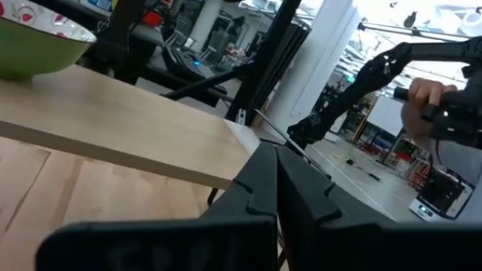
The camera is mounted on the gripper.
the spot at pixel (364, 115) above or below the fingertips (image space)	above
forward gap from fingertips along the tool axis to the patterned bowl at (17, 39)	6.2 inches
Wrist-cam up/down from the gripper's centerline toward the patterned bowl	up
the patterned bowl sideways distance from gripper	8.1 inches to the left
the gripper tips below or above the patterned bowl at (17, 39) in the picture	below
